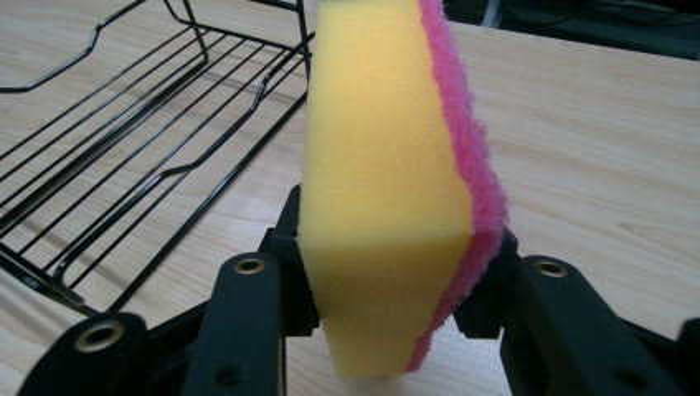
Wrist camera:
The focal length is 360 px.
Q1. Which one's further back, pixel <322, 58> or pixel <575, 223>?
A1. pixel <575, 223>

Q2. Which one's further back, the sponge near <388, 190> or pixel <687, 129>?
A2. pixel <687, 129>

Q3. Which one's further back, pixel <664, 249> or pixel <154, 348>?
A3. pixel <664, 249>

